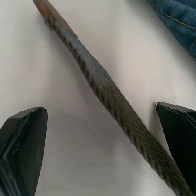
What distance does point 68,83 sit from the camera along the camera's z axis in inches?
4.20

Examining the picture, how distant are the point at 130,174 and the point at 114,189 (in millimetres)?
12

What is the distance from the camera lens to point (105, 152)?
95 mm

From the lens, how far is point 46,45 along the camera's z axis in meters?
0.115

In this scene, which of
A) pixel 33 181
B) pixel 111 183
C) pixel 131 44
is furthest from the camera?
pixel 131 44

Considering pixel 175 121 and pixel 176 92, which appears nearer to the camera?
pixel 175 121

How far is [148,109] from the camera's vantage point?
0.102 metres

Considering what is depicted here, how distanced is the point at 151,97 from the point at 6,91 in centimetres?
10.2

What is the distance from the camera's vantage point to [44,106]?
10.6 centimetres

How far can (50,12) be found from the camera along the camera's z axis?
0.105 meters

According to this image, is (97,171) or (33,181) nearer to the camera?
(33,181)

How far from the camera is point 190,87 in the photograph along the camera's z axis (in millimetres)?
108

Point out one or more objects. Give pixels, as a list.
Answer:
- belt (98, 77)

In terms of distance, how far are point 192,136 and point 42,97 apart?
0.089m

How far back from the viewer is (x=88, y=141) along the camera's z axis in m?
0.096

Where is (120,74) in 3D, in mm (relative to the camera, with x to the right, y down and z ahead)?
(15, -16, 106)

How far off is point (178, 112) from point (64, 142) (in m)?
0.066

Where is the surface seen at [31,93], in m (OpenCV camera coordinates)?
(-0.047, -0.003, 0.109)
